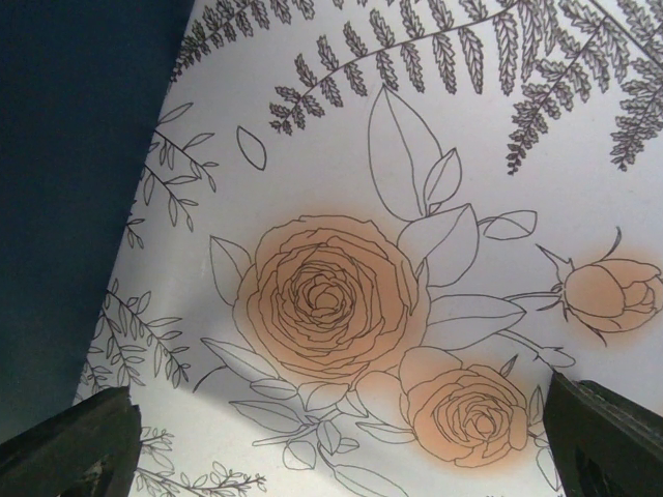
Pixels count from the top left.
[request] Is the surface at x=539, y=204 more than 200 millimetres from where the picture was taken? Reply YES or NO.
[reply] NO
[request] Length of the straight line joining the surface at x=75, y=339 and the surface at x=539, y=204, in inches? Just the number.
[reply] 4.0
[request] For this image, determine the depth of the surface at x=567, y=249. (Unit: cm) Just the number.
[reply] 8.5
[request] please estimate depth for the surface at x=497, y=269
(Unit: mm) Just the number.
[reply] 88
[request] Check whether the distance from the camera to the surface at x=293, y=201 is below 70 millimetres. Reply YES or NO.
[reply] NO
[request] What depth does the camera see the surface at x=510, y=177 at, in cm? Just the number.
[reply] 8.3
